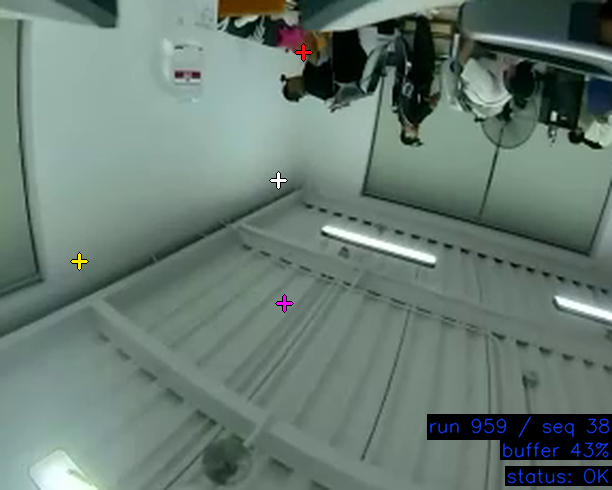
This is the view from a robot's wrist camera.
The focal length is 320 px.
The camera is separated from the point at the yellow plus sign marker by 6.2 feet.
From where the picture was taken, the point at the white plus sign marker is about 14.1 feet away.
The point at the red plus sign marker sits 11.5 feet from the camera.
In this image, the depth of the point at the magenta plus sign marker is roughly 8.8 feet.
